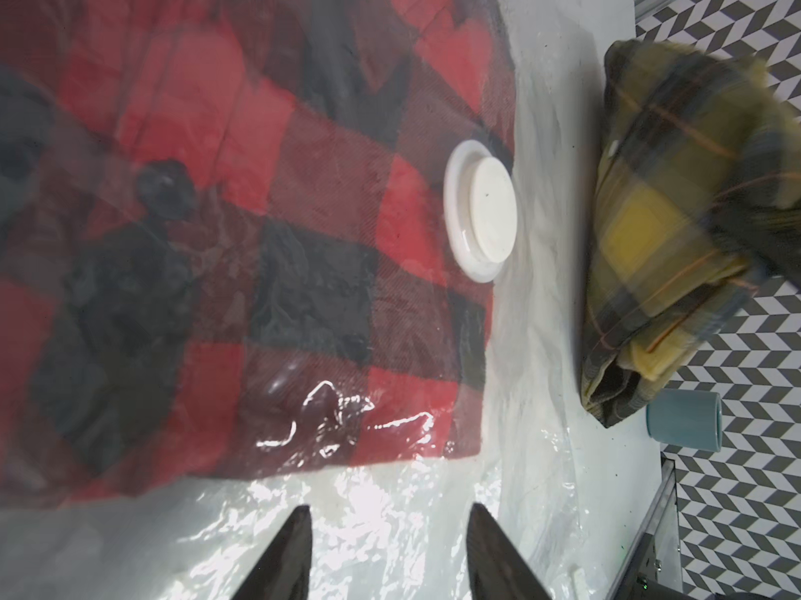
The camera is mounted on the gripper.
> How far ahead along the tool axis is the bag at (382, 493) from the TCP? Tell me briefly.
Around 40 mm to go.
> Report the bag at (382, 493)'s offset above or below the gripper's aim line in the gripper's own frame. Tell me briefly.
Move 53 mm down.
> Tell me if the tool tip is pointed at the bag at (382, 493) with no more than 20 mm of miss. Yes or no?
No.
